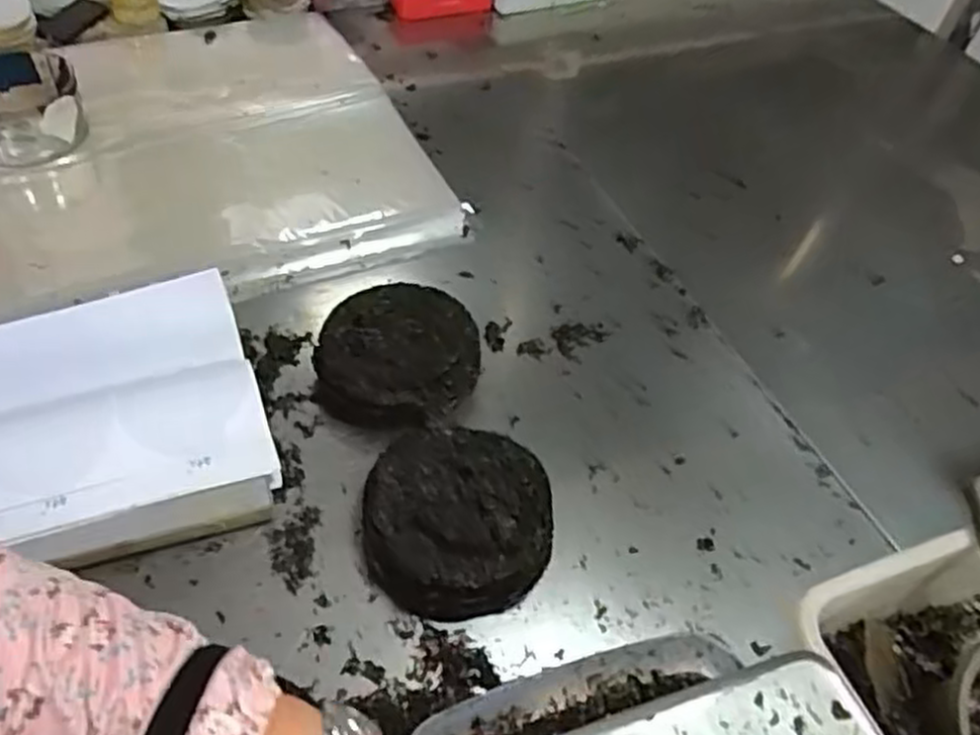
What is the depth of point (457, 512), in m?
0.838
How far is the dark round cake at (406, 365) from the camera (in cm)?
102.9
